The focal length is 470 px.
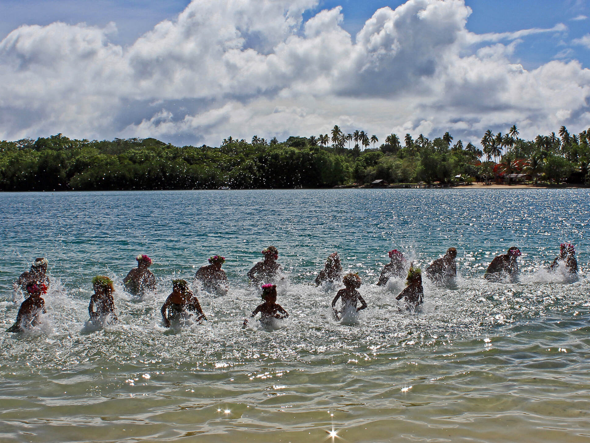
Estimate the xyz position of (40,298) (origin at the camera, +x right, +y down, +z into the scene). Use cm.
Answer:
(-527, 161, 1006)

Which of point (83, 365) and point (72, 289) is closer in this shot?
point (83, 365)

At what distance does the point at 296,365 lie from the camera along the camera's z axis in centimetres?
788

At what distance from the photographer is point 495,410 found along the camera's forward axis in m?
5.97

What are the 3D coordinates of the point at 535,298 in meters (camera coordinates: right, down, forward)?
(6.33, 2.03, 11.85)

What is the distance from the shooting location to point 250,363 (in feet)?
26.4

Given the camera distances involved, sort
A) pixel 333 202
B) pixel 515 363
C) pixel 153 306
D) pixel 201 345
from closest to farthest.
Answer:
pixel 515 363
pixel 201 345
pixel 153 306
pixel 333 202

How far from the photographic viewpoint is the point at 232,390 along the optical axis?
697cm

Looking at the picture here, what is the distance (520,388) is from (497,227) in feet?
94.7

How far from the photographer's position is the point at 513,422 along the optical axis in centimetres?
564

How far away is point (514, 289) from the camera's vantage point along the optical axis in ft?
42.3

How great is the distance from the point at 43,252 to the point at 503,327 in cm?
2057

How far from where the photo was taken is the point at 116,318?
34.4 feet

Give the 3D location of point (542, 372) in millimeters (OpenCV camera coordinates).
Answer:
(3931, 2388, 7135)

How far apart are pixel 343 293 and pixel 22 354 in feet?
20.9

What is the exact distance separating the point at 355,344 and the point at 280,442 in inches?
145

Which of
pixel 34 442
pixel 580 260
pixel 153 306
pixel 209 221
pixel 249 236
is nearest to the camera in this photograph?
pixel 34 442

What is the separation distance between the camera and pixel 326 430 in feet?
18.6

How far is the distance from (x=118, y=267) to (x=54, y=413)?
12509 mm

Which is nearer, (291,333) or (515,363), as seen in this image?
(515,363)

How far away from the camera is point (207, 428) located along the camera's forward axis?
583 cm

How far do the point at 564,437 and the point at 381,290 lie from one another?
807 cm

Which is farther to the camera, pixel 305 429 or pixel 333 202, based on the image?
pixel 333 202
